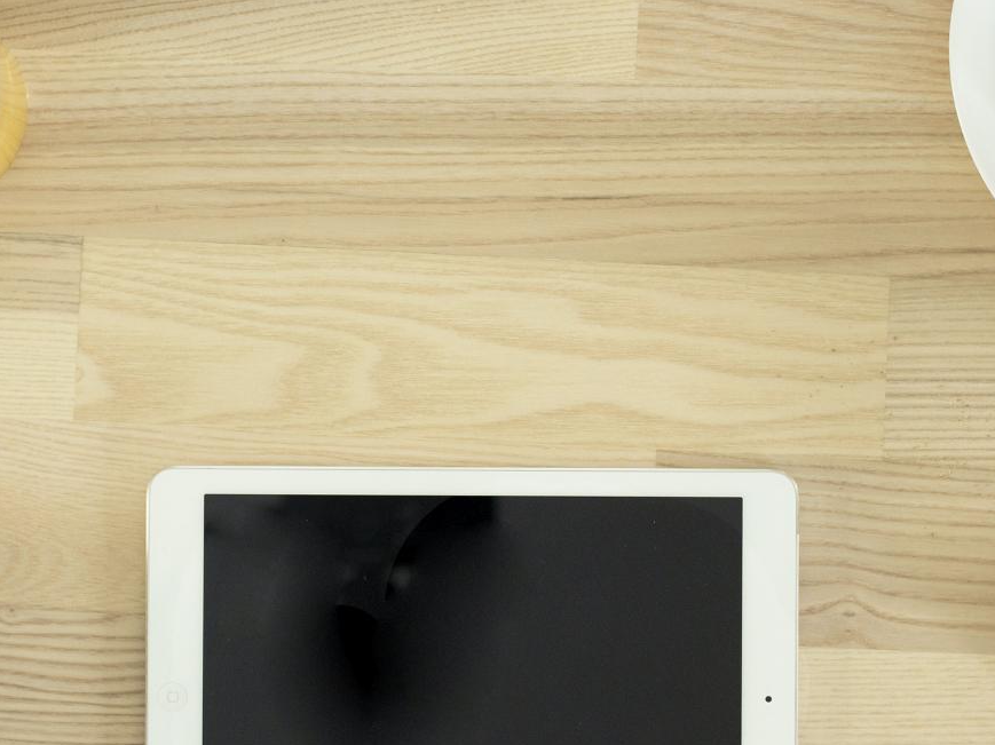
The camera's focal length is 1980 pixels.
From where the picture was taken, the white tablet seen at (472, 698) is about 72cm away.
